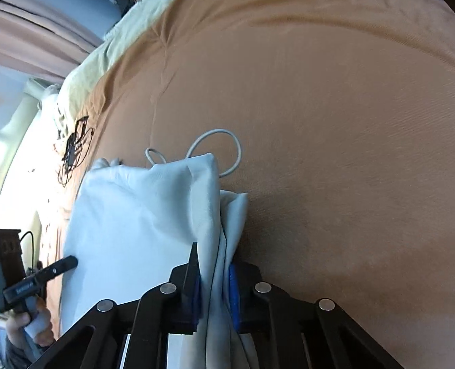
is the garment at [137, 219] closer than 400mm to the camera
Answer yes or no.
yes
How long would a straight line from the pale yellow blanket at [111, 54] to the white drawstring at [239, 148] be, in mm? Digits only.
987
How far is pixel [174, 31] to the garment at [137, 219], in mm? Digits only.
486
